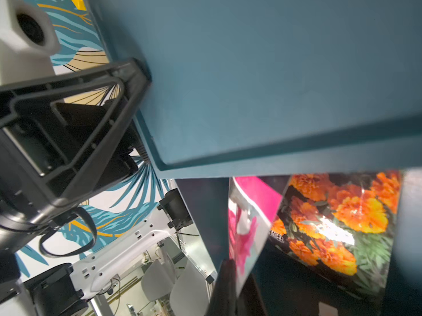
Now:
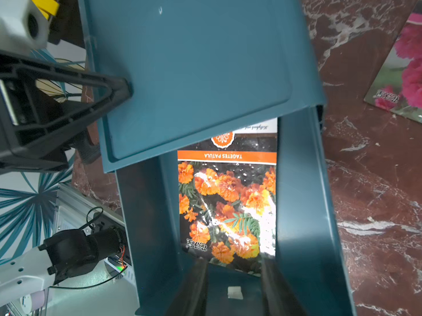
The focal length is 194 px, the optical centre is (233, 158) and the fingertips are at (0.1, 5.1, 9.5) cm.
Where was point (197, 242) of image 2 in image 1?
[271, 230]
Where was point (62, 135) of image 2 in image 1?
[97, 162]
